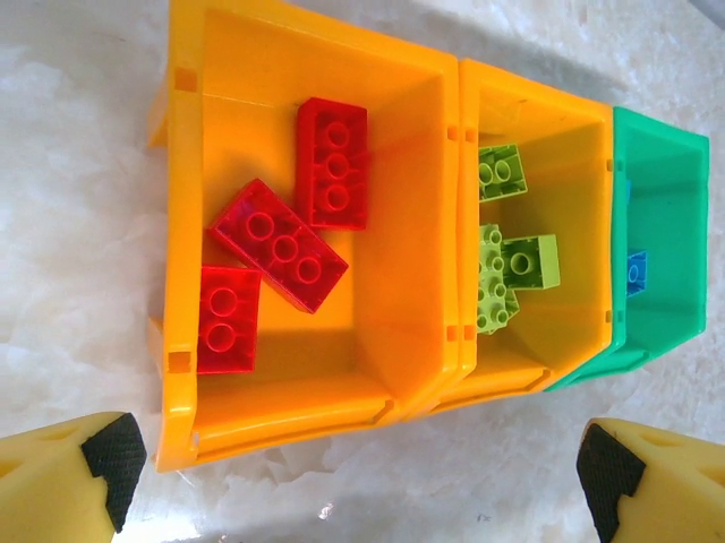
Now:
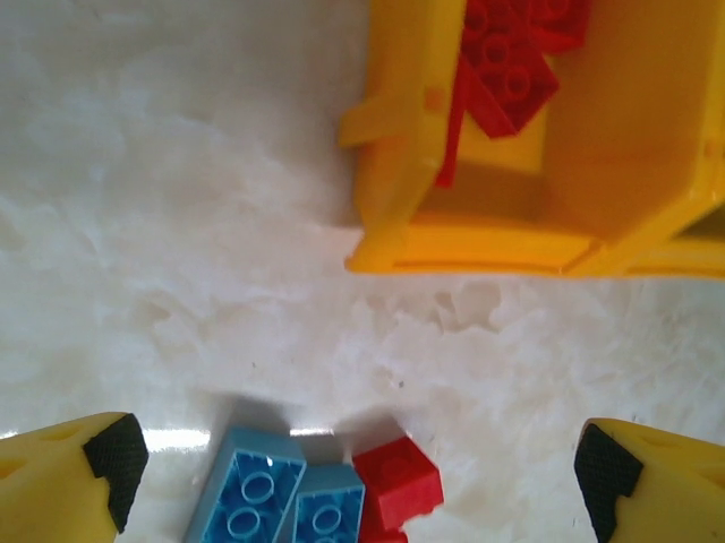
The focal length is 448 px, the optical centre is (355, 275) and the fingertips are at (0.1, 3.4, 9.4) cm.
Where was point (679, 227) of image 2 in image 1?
[450, 387]
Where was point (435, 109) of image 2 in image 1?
[181, 369]
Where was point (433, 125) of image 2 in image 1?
[181, 380]
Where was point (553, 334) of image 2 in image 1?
[387, 462]
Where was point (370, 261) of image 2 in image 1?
[170, 462]
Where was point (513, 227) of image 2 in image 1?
[308, 406]
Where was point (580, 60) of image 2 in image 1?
[371, 236]
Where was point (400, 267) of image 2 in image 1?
[206, 456]
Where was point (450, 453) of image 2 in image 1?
out of view
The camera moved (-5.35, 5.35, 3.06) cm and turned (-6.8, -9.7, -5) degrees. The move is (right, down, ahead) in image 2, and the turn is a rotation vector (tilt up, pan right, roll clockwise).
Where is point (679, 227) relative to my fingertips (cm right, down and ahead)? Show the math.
Same point in image 1: (450, 387)
Lens distortion: small
Corrected for the turn = (450, 387) rotated by (6.8, 9.7, 5) degrees = (521, 347)
Parallax in x = 521 - 679 = -158 px
Pixels from centre = 521 - 355 = 166 px
Depth = (focal length × move right - pixels from centre × move ahead) / parallax = (448 × (-5.35) - 166 × 3.06) / (-158) = (-2396.8 - 507.96) / (-158) = -2904.76 / (-158) = 18.4 cm
Right of the camera ≈ 13.5 cm
Down from the camera ≈ -2.0 cm
From the fingertips = (right, down, depth) - fingertips = (13.5, -2.0, 18.4) - (0.1, 3.4, 9.4) = (13.4, -5.4, 9.0) cm
Between the fingers? no
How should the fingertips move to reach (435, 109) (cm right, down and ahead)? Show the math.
Same point in image 1: (181, 369)
Lens distortion: small
Corrected for the turn = (181, 369) rotated by (6.8, 9.7, 5) degrees = (261, 300)
Parallax in y = 300 - 109 = 191 px
Pixels from centre = 300 - 275 = 25 px
Depth = (focal length × move down - pixels from centre × move ahead) / parallax = (448 × 5.35 - 25 × 3.06) / 191 = (2396.8 - 76.5) / 191 = 2320.3 / 191 = 12.1 cm
Right of the camera = (x - centre x) × depth / focal length = (435 - 355) × 12.1 / 448 = 2.2 cm
Down from the camera = (y - centre y) × depth / focal length = (109 - 275) × 12.1 / 448 = -4.5 cm
From the fingertips = (right, down, depth) - fingertips = (2.2, -4.5, 12.1) - (0.1, 3.4, 9.4) = (2.1, -7.9, 2.7) cm
Between the fingers? no
